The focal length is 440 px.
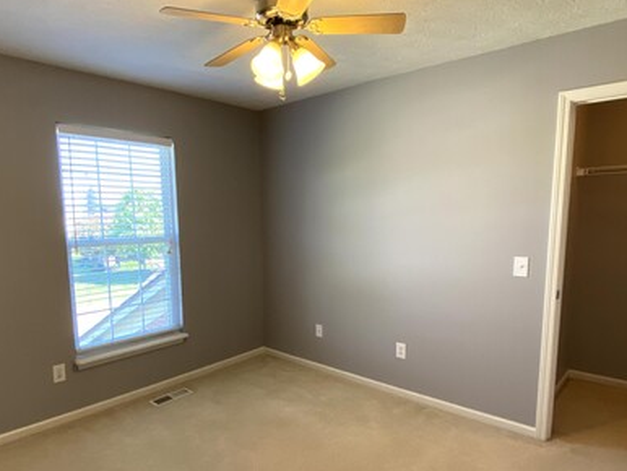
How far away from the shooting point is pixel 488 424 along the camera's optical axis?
291 centimetres

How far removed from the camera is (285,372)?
12.5 feet

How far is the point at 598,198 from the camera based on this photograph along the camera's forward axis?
12.3 ft

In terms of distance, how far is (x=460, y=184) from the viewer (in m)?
3.05

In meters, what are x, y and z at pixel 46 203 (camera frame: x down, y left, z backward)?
(-0.19, 1.72, -2.76)

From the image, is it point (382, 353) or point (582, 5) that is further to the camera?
point (382, 353)

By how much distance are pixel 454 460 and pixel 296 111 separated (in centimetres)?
289

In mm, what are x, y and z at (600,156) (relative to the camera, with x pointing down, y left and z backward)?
(-595, -2246, -3751)

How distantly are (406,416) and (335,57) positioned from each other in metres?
2.40

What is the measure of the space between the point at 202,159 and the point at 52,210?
1279mm

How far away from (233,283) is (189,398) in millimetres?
1135

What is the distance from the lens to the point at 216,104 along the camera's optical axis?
151 inches

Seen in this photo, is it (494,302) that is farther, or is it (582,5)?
(494,302)

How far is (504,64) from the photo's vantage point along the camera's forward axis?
2.86 meters

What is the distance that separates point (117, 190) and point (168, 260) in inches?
26.7

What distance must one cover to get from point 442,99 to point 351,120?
0.72 meters

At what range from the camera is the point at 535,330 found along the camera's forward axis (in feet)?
9.06

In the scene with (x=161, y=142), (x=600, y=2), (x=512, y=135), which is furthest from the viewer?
(x=161, y=142)

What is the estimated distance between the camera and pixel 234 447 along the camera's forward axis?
2.56 meters

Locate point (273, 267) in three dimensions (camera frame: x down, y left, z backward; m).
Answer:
(0.32, 0.40, -4.20)

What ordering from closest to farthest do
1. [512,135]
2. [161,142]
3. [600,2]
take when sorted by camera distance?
[600,2], [512,135], [161,142]

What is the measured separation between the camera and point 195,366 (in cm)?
368
